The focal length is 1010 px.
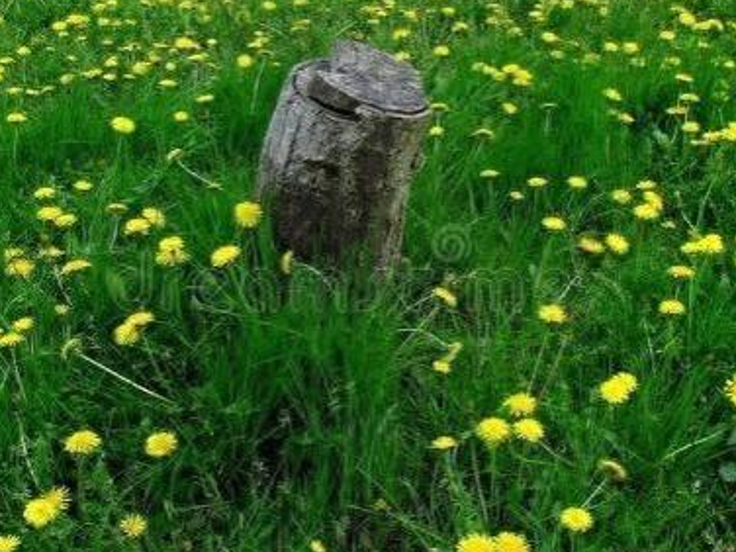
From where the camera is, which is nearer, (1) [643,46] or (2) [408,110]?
(2) [408,110]

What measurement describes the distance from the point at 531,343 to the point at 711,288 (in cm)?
62

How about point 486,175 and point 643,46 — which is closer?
point 486,175

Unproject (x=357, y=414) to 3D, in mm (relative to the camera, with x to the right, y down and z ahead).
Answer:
(-27, 343, 2513)

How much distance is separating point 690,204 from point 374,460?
5.71ft

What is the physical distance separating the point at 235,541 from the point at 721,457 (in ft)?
4.03

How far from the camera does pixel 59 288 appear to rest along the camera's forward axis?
2974 millimetres

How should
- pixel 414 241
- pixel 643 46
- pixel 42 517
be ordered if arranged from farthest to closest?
pixel 643 46 → pixel 414 241 → pixel 42 517

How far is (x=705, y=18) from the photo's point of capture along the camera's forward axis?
5.28 m

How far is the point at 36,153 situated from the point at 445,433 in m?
2.08

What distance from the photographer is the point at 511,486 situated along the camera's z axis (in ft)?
7.90

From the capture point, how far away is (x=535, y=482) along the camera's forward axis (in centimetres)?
239

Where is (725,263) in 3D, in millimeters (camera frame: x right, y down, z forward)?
(1139, -41, 3252)

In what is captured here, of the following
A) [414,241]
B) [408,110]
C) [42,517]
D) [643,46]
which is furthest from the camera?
[643,46]

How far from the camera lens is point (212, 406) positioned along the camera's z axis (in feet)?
8.39

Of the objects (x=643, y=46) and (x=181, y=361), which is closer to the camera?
(x=181, y=361)

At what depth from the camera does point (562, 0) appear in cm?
526

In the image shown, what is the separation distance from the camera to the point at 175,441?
8.15 feet

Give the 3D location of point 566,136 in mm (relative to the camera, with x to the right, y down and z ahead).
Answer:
(739, -522, 3773)

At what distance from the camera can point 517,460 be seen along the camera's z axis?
8.15 feet

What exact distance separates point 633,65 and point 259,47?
67.1 inches

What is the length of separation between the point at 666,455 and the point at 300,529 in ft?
2.95

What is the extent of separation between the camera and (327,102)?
8.85 ft
